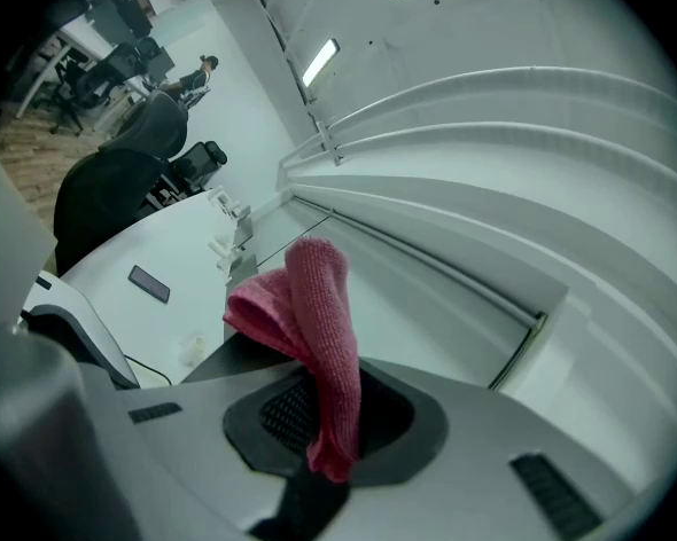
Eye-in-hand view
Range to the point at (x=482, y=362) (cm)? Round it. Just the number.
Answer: 44
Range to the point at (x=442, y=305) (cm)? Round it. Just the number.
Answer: 65
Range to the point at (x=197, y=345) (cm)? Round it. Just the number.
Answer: 40
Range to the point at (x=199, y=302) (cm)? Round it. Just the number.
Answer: 65
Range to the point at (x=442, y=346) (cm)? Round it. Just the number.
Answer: 54
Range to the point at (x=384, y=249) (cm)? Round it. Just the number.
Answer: 105
